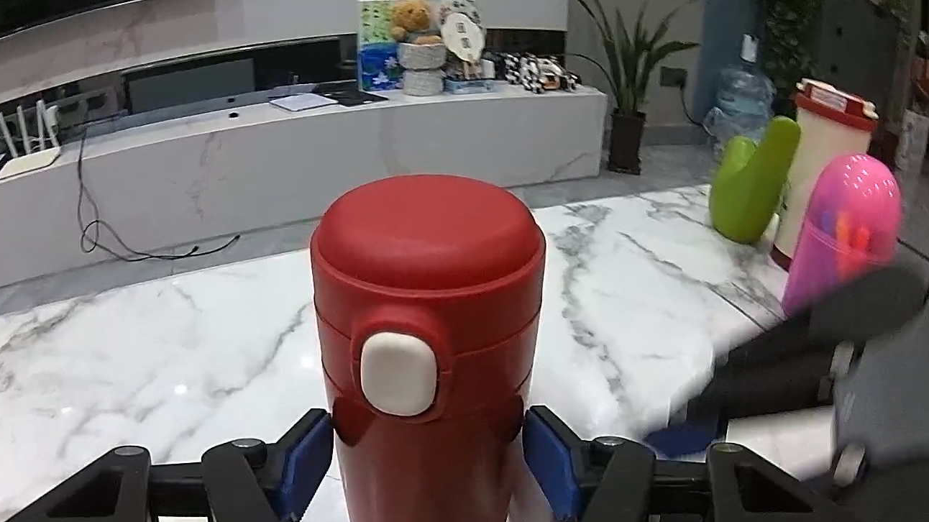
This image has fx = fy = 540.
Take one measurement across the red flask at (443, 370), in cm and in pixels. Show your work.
Actual size ≈ 4.8 cm
Endpoints: (324, 370), (531, 370)
Apparent size = 531 - 324 = 207 px
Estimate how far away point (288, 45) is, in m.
1.47
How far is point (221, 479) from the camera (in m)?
0.09
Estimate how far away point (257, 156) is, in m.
1.34
